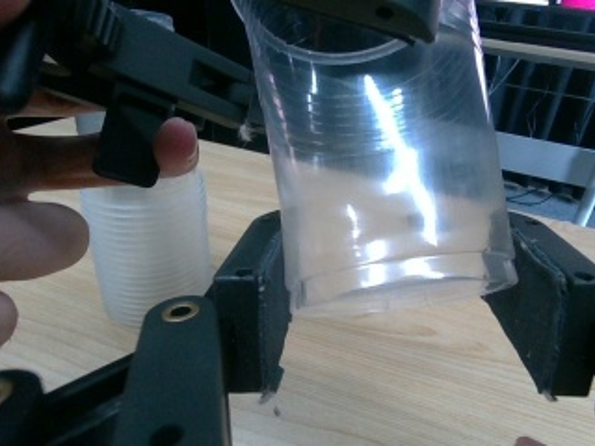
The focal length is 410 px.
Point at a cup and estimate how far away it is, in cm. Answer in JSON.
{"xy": [398, 240], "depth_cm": 7.3}
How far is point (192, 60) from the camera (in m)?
0.127
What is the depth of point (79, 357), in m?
0.238
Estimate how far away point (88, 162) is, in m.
0.138
